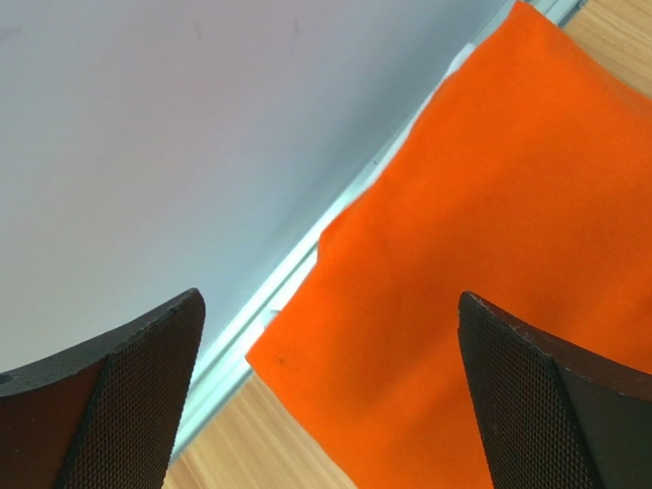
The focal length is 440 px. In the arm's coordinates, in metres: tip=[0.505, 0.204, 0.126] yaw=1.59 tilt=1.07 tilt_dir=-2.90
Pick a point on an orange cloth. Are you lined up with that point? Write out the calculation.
Orange cloth: pixel (559, 203)
Where the gripper would land if lowered straight down: (386, 307)
Offset right in the image: about 0.079 m
Offset up in the image: about 0.044 m
Image right, in the arm's axes = (cos(yaw), sin(yaw)) = (cos(1.59), sin(1.59)) = (-0.019, 1.000)
Image up, in the arm's axes = (-sin(yaw), cos(yaw)) = (-1.000, -0.019)
Move = offset right * image right + offset up * image up = 0.079 * (-0.019, 1.000) + 0.044 * (-1.000, -0.019) = (-0.046, 0.078) m
Goal = tip + move = (0.505, 0.204) + (-0.046, 0.078) = (0.459, 0.282) m
Distance to move = sqrt((-0.046)^2 + 0.078^2) = 0.091 m
Lined up (within 0.02 m)? 0.091 >= 0.02, so no
